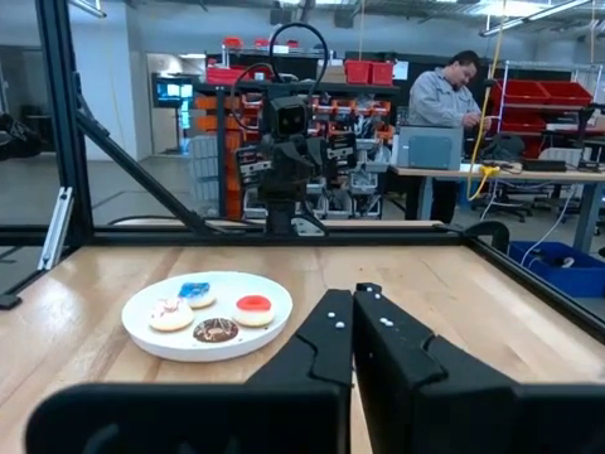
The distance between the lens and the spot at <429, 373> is 2.4 inches.
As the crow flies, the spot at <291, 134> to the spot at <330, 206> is 68.6 inches.
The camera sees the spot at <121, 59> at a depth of 184.2 inches.
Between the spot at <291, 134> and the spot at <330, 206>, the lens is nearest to the spot at <291, 134>.
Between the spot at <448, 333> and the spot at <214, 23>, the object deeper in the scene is the spot at <214, 23>.
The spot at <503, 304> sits 21.2 inches from the camera.
